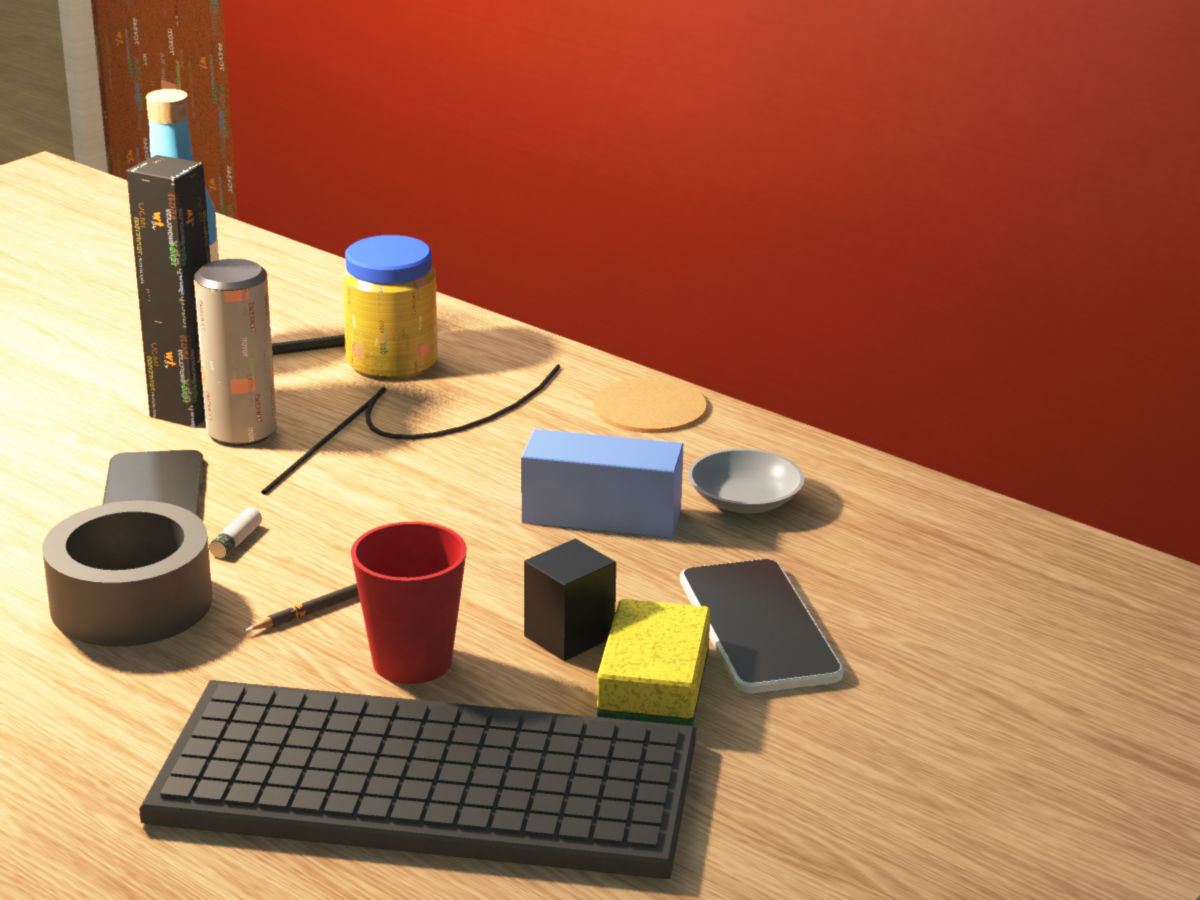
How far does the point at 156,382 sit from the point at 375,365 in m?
0.176

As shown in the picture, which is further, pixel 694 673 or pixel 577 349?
pixel 577 349

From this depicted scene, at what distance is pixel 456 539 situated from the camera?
4.395 feet

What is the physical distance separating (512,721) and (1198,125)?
2.469 ft

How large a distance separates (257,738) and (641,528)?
1.167 feet

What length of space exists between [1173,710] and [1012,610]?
0.458ft

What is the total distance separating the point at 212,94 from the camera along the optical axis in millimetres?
3366

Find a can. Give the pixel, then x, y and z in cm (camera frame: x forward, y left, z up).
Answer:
(236, 351), at (157.8, 26.7, 7.2)

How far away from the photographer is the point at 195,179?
157.3 cm

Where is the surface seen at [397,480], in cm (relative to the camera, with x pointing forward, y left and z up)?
(157.5, 14.8, -2.2)

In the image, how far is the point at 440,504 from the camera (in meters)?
1.544

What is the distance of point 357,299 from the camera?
169.2cm

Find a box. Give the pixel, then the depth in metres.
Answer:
[170,281], 1.590 metres

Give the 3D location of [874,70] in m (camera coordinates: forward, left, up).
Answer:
(1.817, -0.232, 0.321)

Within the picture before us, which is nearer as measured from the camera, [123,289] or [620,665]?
[620,665]

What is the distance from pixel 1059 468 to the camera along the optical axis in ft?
6.047

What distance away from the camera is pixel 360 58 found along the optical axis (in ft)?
7.257

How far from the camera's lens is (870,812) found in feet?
4.045

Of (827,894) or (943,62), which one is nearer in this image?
(827,894)
